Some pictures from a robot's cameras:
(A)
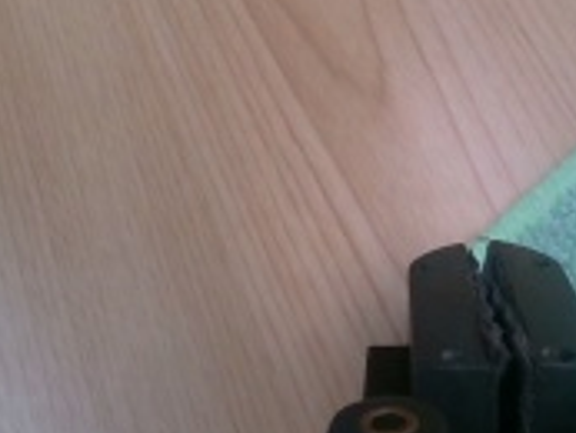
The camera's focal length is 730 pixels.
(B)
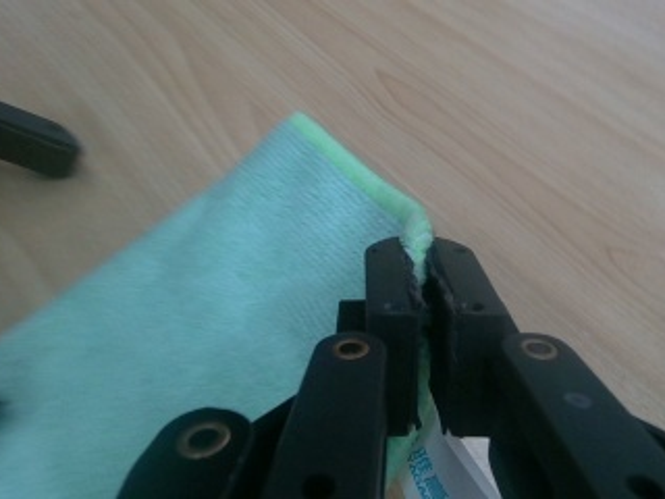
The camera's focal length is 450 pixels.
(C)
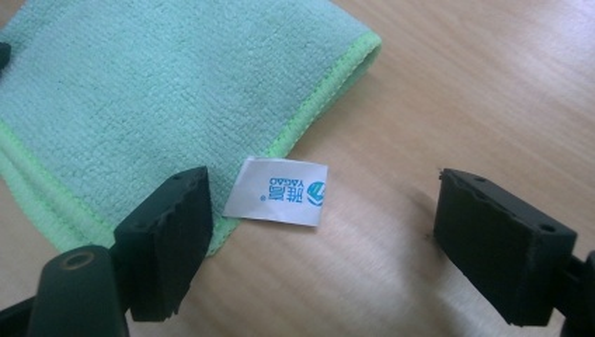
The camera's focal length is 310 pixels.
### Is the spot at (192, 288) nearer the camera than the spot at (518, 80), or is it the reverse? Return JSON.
{"answer": "spot at (192, 288)"}

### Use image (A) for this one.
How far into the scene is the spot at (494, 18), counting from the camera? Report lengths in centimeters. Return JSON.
{"answer_cm": 13.7}

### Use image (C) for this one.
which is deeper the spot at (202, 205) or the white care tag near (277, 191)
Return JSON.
{"answer": "white care tag near (277, 191)"}

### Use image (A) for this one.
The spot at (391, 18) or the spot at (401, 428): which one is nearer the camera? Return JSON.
{"answer": "spot at (401, 428)"}

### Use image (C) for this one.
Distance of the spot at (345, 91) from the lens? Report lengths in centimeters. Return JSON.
{"answer_cm": 12.2}

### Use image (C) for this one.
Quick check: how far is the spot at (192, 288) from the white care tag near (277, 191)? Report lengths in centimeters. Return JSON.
{"answer_cm": 4.0}

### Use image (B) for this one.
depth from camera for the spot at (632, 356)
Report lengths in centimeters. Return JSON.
{"answer_cm": 13.9}

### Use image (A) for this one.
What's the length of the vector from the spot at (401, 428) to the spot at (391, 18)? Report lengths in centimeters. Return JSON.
{"answer_cm": 9.3}

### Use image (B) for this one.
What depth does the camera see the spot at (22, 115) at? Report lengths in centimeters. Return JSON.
{"answer_cm": 17.6}

